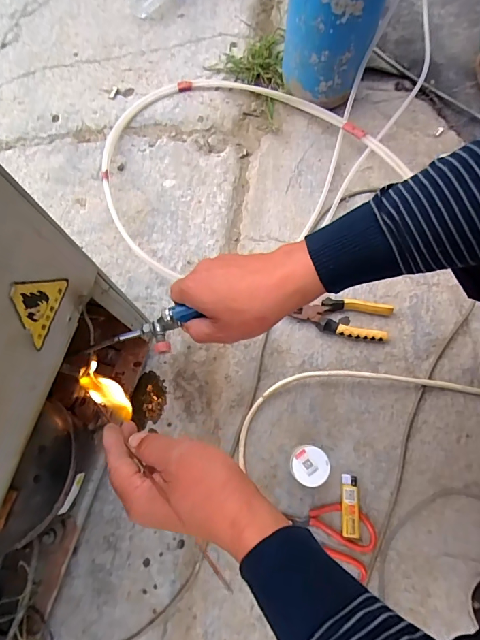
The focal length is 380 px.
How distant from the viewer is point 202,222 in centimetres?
70.8

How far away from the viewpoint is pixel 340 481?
22.60 inches

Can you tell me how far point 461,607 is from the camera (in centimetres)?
52.2

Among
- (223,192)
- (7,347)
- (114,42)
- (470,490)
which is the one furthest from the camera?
(114,42)

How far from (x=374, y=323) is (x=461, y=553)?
350 mm

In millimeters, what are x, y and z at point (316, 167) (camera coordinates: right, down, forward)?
(149, -298, 732)

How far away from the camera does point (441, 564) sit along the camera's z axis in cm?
54.2

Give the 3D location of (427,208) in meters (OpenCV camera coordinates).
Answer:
(0.139, -0.083, 0.278)

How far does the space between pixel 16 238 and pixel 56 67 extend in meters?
0.826

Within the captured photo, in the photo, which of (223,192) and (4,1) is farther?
(4,1)

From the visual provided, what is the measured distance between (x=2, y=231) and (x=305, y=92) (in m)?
0.674

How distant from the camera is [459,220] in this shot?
0.273 m

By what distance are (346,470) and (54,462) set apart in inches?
15.87

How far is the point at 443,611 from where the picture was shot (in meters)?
0.526

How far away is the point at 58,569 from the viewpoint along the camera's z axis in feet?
1.731

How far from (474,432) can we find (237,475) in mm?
470

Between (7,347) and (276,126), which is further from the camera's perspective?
(276,126)

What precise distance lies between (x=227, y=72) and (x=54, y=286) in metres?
0.716

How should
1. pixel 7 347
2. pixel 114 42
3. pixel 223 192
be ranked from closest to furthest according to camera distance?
pixel 7 347
pixel 223 192
pixel 114 42

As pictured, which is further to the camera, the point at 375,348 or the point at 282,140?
the point at 282,140

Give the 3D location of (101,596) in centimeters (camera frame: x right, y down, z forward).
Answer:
(-19.4, 38.9, 54.8)

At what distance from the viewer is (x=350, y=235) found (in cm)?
30.1

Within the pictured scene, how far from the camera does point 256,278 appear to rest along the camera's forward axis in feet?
1.108
